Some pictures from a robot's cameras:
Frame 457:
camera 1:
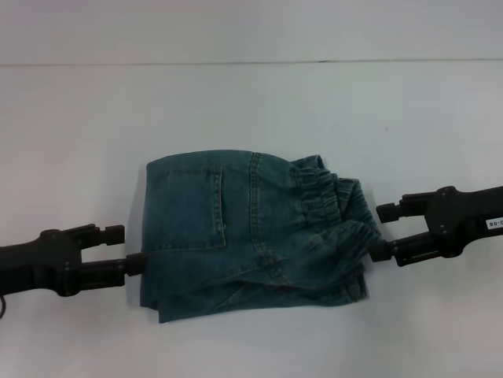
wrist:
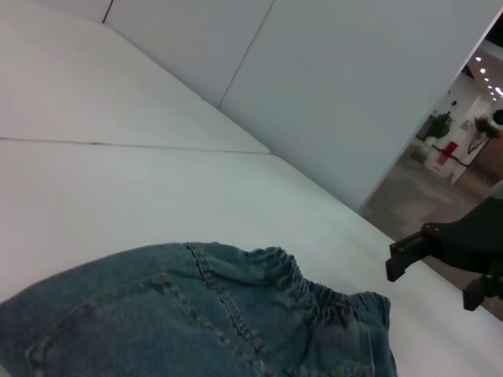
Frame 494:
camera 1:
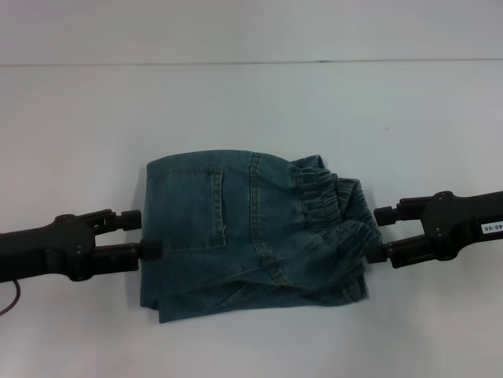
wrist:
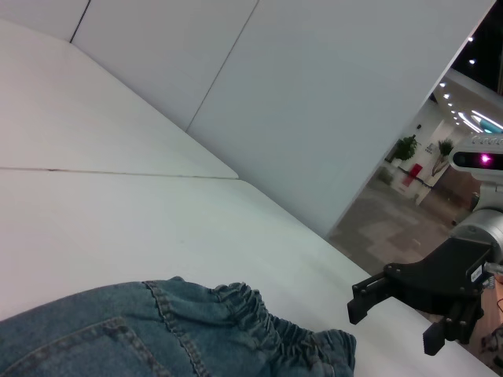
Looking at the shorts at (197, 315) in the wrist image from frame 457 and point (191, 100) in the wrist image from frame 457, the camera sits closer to the shorts at (197, 315) in the wrist image from frame 457.
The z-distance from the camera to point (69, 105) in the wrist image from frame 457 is 24.7 inches.
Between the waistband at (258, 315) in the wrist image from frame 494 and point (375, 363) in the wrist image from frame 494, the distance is 8.1 inches.
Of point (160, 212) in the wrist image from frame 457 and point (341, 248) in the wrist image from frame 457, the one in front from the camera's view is point (160, 212) in the wrist image from frame 457.
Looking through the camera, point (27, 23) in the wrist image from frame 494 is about 41.4 inches away.
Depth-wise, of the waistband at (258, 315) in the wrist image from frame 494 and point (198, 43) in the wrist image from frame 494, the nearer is the waistband at (258, 315) in the wrist image from frame 494.
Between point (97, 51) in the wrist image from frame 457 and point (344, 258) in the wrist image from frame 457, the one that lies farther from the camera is point (97, 51) in the wrist image from frame 457.
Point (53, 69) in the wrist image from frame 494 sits 35.6 inches from the camera.
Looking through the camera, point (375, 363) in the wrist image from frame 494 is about 21.7 inches away.
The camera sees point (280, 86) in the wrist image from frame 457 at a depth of 38.1 inches.
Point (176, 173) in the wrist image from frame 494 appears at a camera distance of 29.8 inches.
